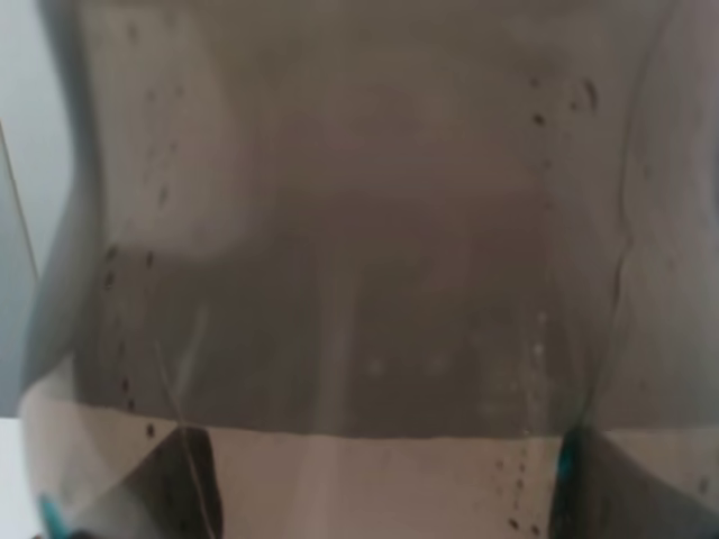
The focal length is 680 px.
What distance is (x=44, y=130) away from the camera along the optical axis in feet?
1.320

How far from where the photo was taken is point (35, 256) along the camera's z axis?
0.450m

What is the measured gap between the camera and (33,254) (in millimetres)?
449

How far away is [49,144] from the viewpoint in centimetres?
40.7

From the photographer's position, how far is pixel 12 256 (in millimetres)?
453

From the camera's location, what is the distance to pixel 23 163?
0.416 m

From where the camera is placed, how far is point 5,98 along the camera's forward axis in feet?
1.276
